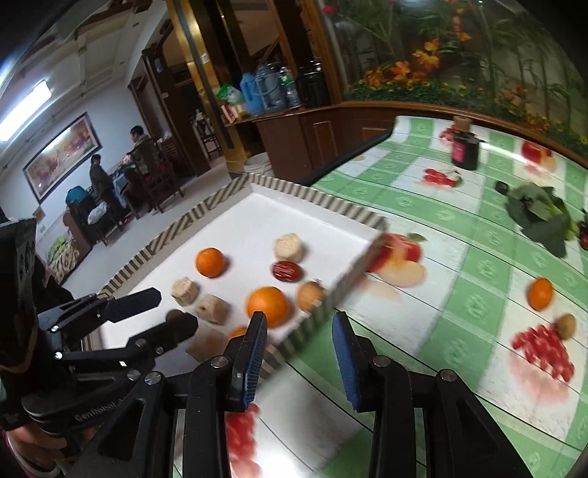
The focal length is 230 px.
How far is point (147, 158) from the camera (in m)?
2.129
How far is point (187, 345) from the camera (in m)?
0.186
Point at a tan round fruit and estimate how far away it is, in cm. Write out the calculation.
Location: (311, 295)
Edge pixels: (297, 305), (321, 285)
Size in pixels = √((321 - 297)² + (305 - 285)²) = 31 px
Actual size ≈ 2.5 cm
Distance = focal length × actual size / size in pixels = 230 × 2.5 / 31 = 18.5 cm
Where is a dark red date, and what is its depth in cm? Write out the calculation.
Location: (287, 271)
Edge pixels: (271, 268), (304, 274)
Size in pixels = √((304 - 271)² + (274 - 268)²) = 34 px
Actual size ≈ 3.1 cm
Distance = focal length × actual size / size in pixels = 230 × 3.1 / 34 = 21.0 cm
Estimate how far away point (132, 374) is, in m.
0.078
